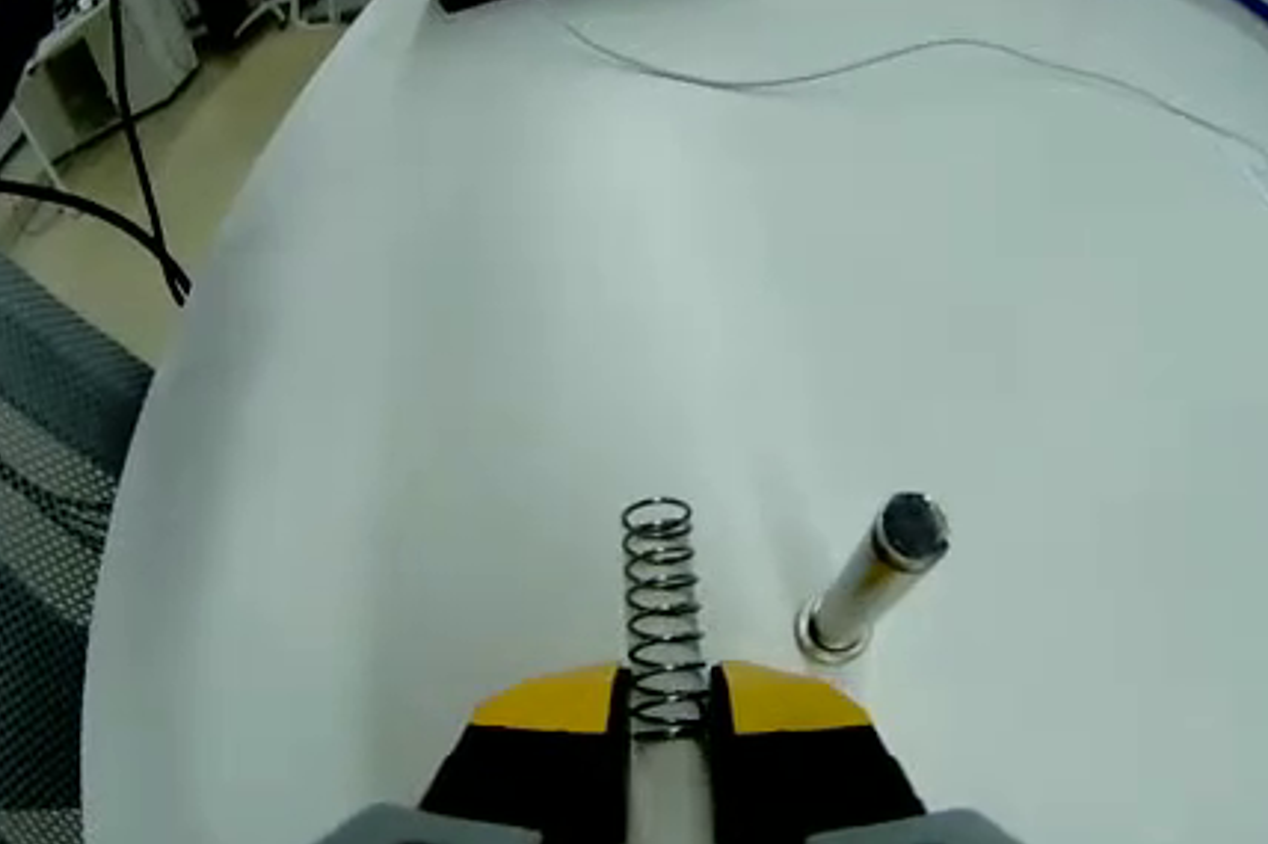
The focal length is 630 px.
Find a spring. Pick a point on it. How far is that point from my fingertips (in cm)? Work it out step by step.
Where the fingertips would meet: pixel (693, 660), depth ~ 12.5 cm
Spring: pixel (659, 581), depth ~ 13.1 cm
Ahead = object depth - fingertip depth = 13.1 - 12.5 = 0.6 cm
Right of the fingertips ~ -0.7 cm
Down from the fingertips ~ -1.7 cm
Total distance = sqrt(ahead**2 + right**2 + down**2) = sqrt(0.6**2 + (-0.7)**2 + (-1.7)**2) = 1.9 cm
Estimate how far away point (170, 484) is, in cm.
14.6
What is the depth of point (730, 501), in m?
0.145
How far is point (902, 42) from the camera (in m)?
0.306
